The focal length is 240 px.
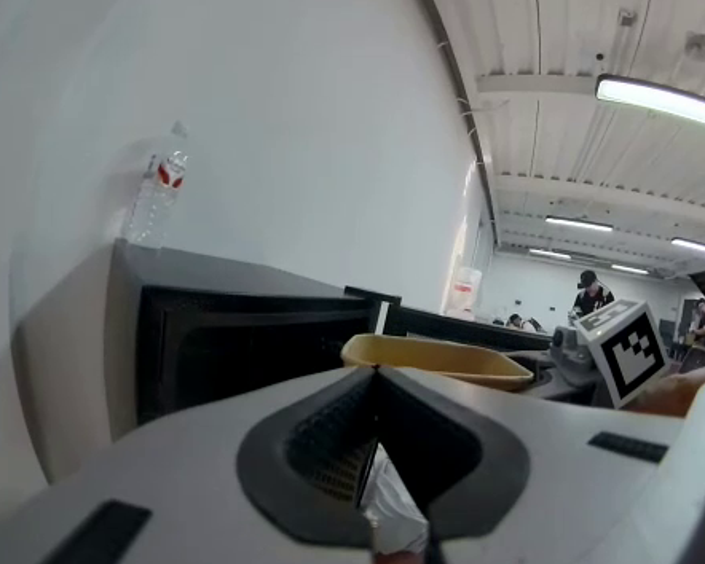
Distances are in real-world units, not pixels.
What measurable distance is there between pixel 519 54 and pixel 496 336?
2.114 m

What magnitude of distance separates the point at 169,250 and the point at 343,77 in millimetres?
754

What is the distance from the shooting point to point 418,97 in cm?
107.9

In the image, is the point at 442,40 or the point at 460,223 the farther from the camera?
the point at 460,223

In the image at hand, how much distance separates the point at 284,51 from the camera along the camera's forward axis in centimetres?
46.2

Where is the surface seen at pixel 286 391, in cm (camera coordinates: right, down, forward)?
(-2.5, 4.1, 8.7)

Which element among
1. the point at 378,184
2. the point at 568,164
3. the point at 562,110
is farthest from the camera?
the point at 568,164

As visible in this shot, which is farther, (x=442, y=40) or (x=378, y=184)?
(x=442, y=40)

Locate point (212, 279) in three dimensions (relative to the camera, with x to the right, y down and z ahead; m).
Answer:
(-0.151, 0.000, 0.244)

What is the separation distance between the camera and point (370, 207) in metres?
0.969

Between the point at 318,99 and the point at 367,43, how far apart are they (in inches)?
16.17

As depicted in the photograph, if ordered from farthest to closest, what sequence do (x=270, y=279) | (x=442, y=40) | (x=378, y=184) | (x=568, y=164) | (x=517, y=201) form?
(x=517, y=201)
(x=568, y=164)
(x=442, y=40)
(x=378, y=184)
(x=270, y=279)

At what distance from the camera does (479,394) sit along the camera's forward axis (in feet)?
0.249

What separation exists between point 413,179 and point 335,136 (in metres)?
0.666

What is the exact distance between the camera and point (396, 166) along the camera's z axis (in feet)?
3.466

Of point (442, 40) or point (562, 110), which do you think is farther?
point (562, 110)

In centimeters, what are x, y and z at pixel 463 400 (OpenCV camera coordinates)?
(3.6, 4.0, 7.2)

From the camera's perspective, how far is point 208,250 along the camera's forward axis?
0.501 metres

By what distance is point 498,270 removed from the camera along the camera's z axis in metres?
4.350

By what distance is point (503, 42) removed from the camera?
101.4 cm

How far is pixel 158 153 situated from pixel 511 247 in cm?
524.4

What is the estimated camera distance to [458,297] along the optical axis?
242.0 cm

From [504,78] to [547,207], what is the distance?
113.00 inches
